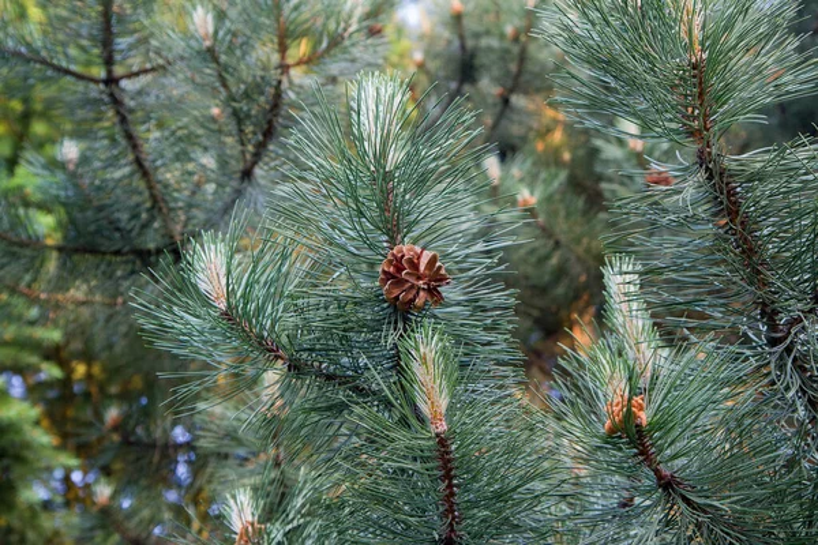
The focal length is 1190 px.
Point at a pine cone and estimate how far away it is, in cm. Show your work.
Pixel: (412, 277)
Edge pixels: (381, 265), (442, 294)
Size in the image = sqrt((442 - 381)^2 + (294 - 265)^2) = 68 px
Actual size: about 6.4 cm
Distance from the camera = focal length * actual size / size in the image = 1190 * 6.4 / 68 = 112.0 cm
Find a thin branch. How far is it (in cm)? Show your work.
Pixel: (284, 357)
Edge pixels: (220, 315), (370, 395)
Size in the image = sqrt((370 - 220)^2 + (395 - 315)^2) = 170 px
Actual size: about 16.2 cm
Distance from the camera = focal length * actual size / size in the image = 1190 * 16.2 / 170 = 113.4 cm
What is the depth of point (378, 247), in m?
1.14
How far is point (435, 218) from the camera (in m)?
1.19
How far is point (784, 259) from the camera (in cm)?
112.8
